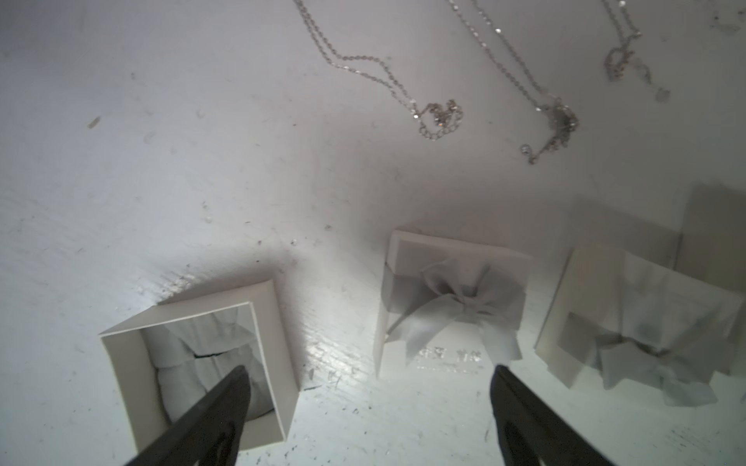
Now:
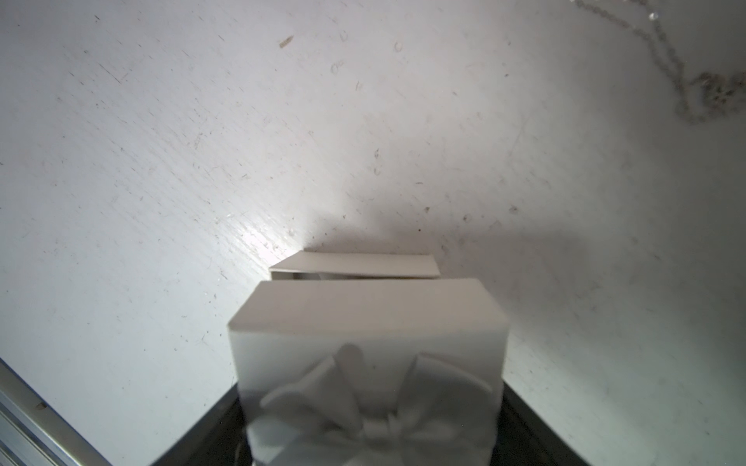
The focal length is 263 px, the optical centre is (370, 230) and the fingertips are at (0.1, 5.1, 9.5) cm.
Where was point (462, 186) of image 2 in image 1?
[283, 217]
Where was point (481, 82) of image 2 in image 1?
[276, 133]
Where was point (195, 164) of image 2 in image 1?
[22, 250]
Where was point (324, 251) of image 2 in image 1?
[176, 300]
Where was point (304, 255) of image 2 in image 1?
[155, 309]
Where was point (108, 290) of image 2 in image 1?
out of view
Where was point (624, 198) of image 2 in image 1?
[403, 201]
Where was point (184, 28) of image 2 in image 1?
out of view
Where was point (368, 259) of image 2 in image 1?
[214, 297]
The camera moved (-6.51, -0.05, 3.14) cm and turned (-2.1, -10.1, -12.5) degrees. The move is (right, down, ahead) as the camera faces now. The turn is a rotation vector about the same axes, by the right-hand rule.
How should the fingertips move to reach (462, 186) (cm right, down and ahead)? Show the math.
Same point in image 1: (283, 217)
Lens distortion: small
Without the rotation = (283, 217) rotated by (2.1, 10.1, 12.5) degrees = (337, 195)
Disparity in x = 337 - 462 = -125 px
Pixels from centre = 337 - 370 = -33 px
Depth = (focal length · move right - pixels from centre · move ahead) / disparity = (263 · (-6.51) - (-33) · 3.14) / (-125) = (-1712.13 - (-103.62)) / (-125) = -1608.51 / (-125) = 12.9 cm
Right of the camera ≈ 4.5 cm
Down from the camera ≈ -2.0 cm
From the fingertips = (right, down, depth) - fingertips = (4.5, -2.0, 12.9) - (0.1, 5.1, 9.5) = (4.4, -7.1, 3.4) cm
Would closing now pinch that exact spot? no
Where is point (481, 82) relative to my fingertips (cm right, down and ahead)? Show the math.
Same point in image 1: (276, 133)
Lens distortion: small
Without the rotation = (276, 133) rotated by (2.1, 10.1, 12.5) degrees = (348, 113)
Disparity in x = 348 - 481 = -133 px
Pixels from centre = 348 - 370 = -22 px
Depth = (focal length · move right - pixels from centre · move ahead) / disparity = (263 · (-6.51) - (-22) · 3.14) / (-133) = (-1712.13 - (-69.08)) / (-133) = -1643.05 / (-133) = 12.4 cm
Right of the camera ≈ 5.2 cm
Down from the camera ≈ -6.6 cm
From the fingertips = (right, down, depth) - fingertips = (5.2, -6.6, 12.4) - (0.1, 5.1, 9.5) = (5.1, -11.7, 2.9) cm
Would closing now pinch that exact spot? no
